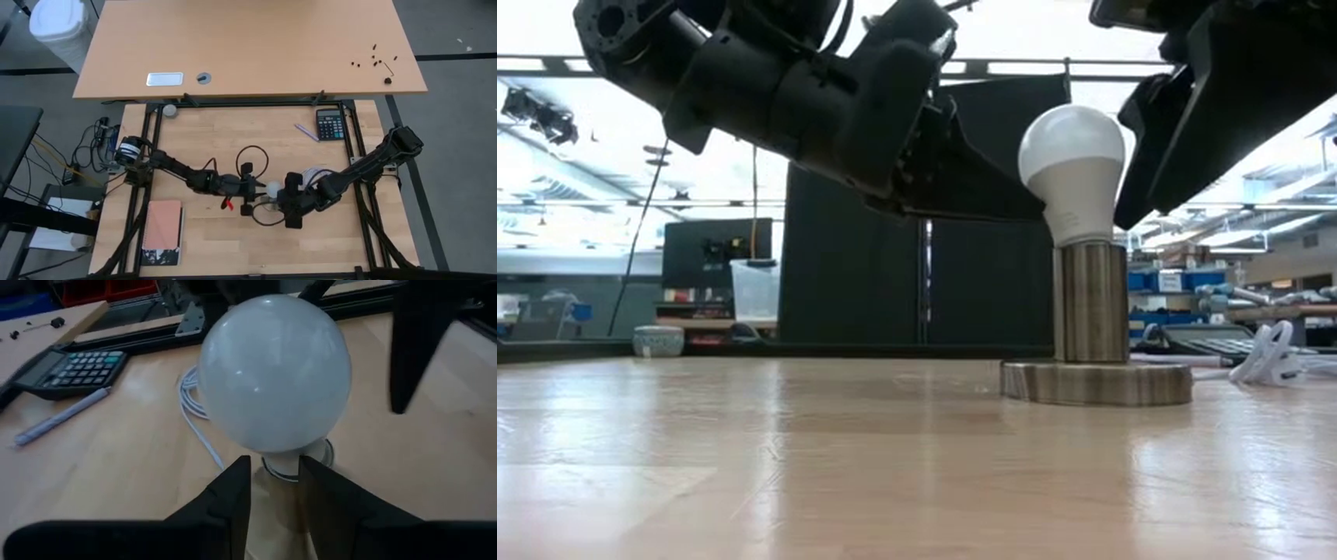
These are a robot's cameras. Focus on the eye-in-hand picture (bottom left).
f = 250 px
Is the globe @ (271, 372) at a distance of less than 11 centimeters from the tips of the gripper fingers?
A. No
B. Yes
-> B
